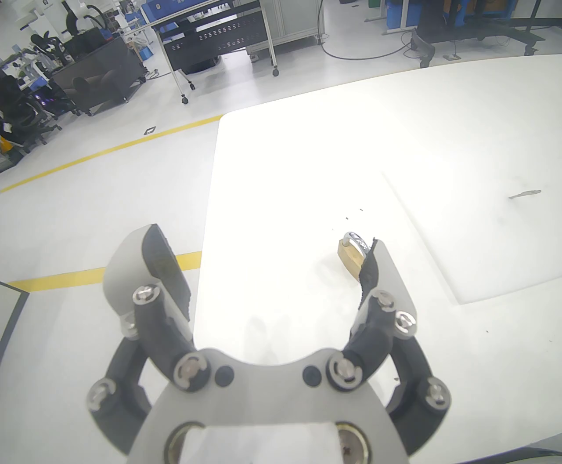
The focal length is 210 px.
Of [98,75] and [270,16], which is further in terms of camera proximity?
[98,75]

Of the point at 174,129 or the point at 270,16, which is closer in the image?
the point at 174,129

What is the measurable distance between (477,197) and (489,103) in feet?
0.793

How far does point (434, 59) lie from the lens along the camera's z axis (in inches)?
67.18

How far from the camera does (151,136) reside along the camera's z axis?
6.624 ft

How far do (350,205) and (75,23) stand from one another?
3851 millimetres

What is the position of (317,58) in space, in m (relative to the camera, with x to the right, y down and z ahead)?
(0.494, -1.911, 2.239)

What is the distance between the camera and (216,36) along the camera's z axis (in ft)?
6.419

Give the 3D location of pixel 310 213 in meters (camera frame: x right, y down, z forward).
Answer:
(0.052, -0.025, 0.293)

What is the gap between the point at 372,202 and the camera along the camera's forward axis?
281 millimetres

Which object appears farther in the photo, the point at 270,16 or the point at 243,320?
the point at 270,16

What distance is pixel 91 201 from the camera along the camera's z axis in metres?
1.635

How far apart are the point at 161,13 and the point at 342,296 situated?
8.949 ft

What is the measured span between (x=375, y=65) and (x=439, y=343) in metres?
2.503

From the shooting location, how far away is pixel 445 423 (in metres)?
0.160

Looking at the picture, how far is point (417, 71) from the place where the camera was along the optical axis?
0.432m

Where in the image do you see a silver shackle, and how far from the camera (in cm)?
(356, 238), 19.2 cm

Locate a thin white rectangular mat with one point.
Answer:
[484,242]

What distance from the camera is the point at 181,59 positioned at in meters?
2.042
